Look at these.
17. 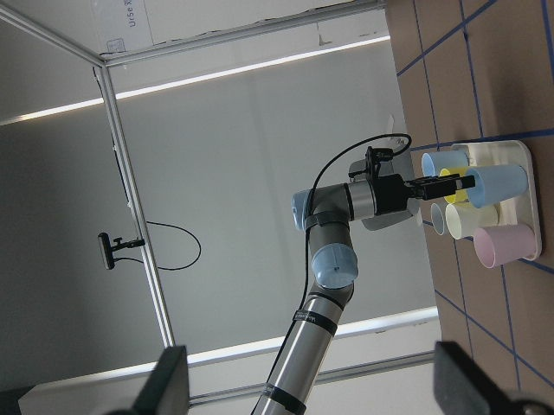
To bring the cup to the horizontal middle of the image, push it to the left.
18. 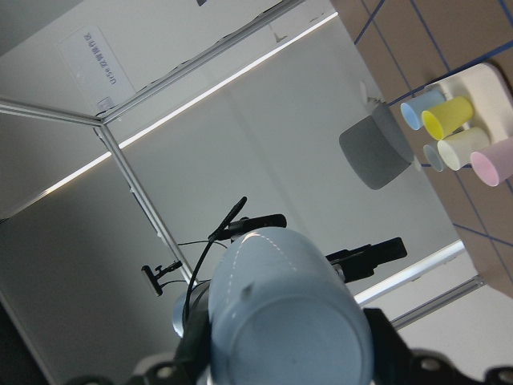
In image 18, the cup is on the right.
